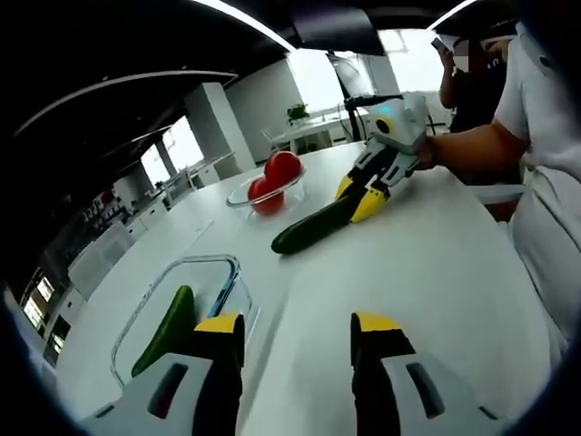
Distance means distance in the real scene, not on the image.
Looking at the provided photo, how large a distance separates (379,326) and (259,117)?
4915 mm

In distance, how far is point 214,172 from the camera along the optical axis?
2.839m

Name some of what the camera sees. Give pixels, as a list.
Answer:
- clear rectangular container (198, 295)

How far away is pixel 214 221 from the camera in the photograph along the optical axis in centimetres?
47.1

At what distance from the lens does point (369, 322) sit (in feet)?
0.296

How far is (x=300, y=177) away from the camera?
0.317 metres

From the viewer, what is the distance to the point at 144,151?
16.098 feet

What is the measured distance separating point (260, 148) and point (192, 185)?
2665mm

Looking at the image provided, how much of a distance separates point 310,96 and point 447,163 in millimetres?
4396

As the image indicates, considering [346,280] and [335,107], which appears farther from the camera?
[335,107]

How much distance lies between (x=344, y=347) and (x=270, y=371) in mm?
67

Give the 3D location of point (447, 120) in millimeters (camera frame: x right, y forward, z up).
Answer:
(3417, 2895, 2265)

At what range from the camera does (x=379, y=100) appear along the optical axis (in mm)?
628

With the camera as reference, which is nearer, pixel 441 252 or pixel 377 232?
pixel 441 252

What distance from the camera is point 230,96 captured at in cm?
397.2

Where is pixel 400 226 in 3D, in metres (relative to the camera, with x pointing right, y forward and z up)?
(0.134, 0.221, -0.008)

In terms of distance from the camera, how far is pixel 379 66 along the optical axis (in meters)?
2.888

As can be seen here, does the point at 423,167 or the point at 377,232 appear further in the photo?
the point at 423,167
